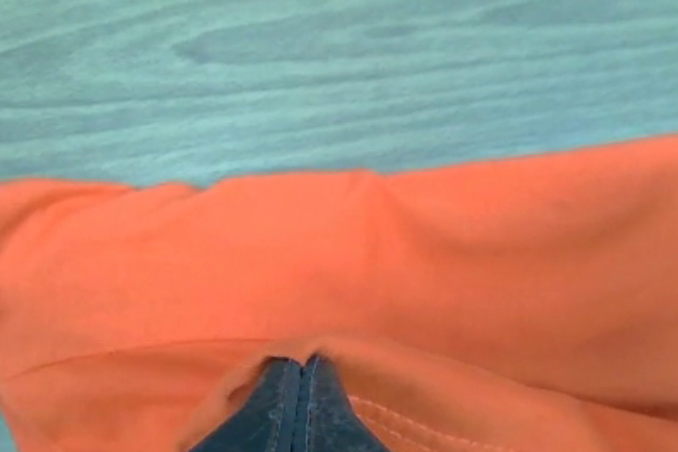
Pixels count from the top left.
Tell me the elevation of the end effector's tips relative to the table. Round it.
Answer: 4 inches
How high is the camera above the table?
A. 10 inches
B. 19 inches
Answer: A
